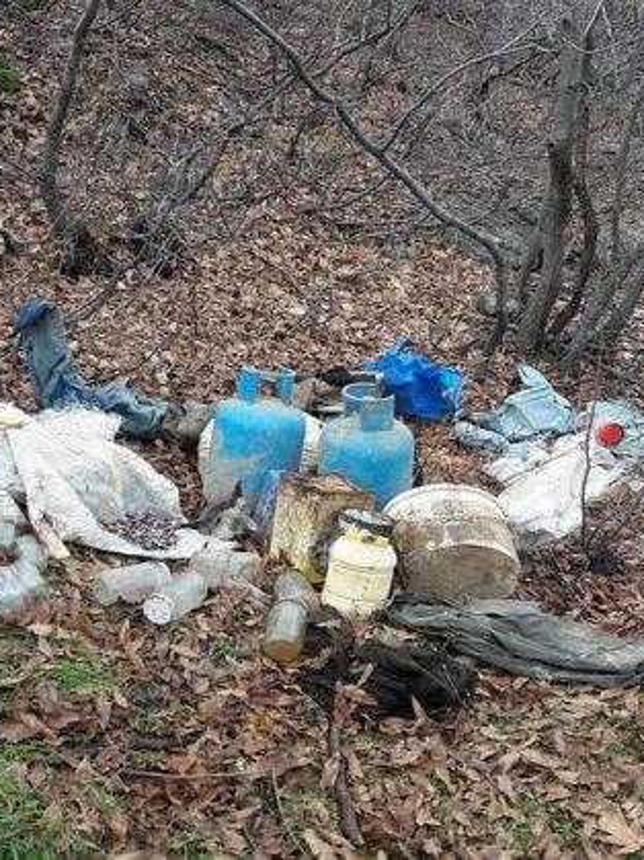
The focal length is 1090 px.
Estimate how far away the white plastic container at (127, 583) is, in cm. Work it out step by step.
Edges: (92, 591), (171, 576)
Real span ≈ 31.9 cm
Span in the image = √((171 - 92)² + (591 - 576)²) = 80 px
Distance from the camera = focal length · real span / span in the image = 1090 · 31.9 / 80 = 434.6 cm
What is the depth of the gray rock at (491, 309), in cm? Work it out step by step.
Edges: (476, 305), (520, 306)
Real span ≈ 37.4 cm
Span in the image = √((520 - 476)² + (306 - 305)²) = 44 px
Distance from the camera = focal length · real span / span in the image = 1090 · 37.4 / 44 = 926.5 cm
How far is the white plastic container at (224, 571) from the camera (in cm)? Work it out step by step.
Edges: (187, 567), (259, 571)
Real span ≈ 30.1 cm
Span in the image = √((259 - 187)² + (571 - 567)²) = 72 px
Distance from the camera = focal length · real span / span in the image = 1090 · 30.1 / 72 = 455.7 cm
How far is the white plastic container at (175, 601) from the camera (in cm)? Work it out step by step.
Edges: (149, 622), (203, 576)
Real span ≈ 28.0 cm
Span in the image = √((203 - 149)² + (622 - 576)²) = 71 px
Distance from the camera = focal length · real span / span in the image = 1090 · 28.0 / 71 = 429.9 cm
